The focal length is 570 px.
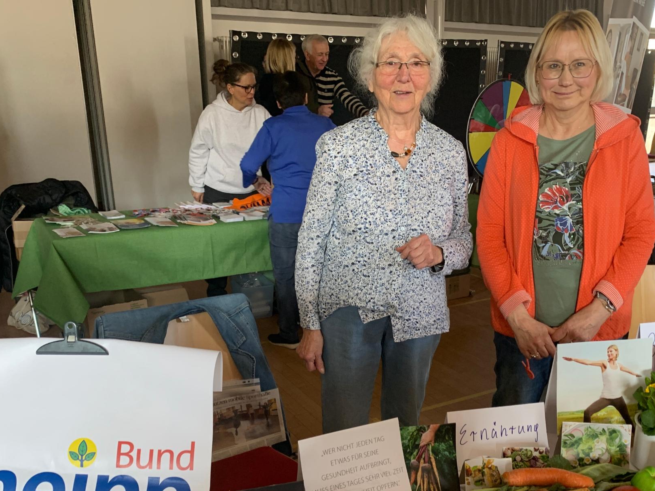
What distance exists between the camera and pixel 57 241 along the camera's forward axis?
250 centimetres

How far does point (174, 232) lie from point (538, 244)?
1872 millimetres

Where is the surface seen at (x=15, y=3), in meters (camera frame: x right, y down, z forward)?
(-2.31, -1.80, 4.36)

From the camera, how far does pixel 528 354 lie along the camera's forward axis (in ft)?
4.33

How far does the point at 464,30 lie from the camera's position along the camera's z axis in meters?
6.04

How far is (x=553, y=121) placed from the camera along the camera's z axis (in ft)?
4.26

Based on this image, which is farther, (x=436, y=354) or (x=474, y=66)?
(x=474, y=66)

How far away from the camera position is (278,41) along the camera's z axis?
3545 millimetres

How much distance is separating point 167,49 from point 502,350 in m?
4.23

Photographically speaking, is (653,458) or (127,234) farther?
(127,234)

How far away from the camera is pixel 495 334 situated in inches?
59.4

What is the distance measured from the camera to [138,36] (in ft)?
15.4

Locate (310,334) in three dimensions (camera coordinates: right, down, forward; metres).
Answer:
(-0.04, 0.22, 1.39)

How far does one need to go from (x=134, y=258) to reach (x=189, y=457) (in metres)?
2.00

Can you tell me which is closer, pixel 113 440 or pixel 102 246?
pixel 113 440

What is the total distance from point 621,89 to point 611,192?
123cm

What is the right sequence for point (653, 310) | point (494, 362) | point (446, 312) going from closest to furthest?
point (446, 312)
point (653, 310)
point (494, 362)

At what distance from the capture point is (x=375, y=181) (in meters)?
1.28

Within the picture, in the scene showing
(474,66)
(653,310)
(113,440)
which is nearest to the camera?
(113,440)

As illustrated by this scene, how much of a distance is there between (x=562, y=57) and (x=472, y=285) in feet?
10.7

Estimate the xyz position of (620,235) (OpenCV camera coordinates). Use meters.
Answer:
(0.68, -0.02, 1.27)

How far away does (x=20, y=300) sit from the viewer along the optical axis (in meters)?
3.35

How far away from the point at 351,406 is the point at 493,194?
63 cm
